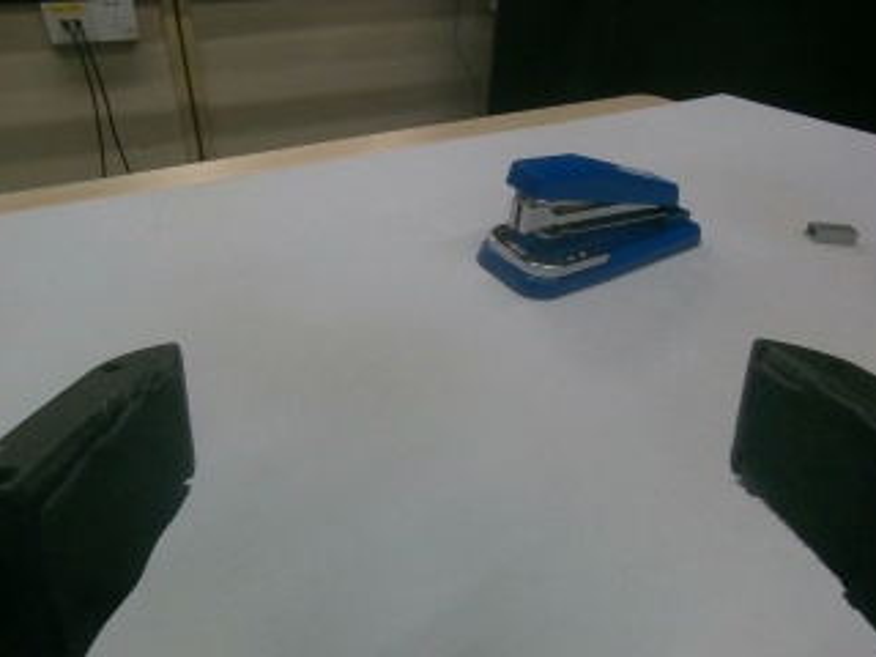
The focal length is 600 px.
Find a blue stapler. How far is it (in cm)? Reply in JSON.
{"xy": [598, 223], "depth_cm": 31.5}
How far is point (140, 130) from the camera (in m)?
1.342
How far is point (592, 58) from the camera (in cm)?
122.8
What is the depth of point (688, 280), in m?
0.317
